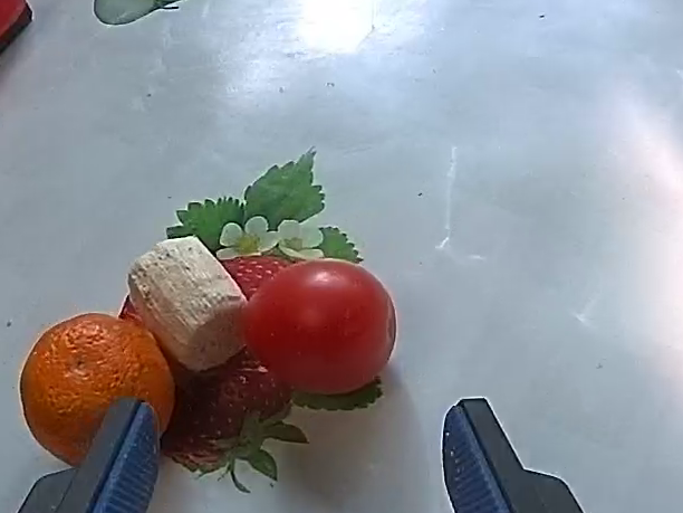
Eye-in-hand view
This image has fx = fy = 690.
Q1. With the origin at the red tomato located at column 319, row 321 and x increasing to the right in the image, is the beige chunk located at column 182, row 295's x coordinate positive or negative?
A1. Negative.

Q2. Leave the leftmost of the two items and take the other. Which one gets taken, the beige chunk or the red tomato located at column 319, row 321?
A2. The red tomato.

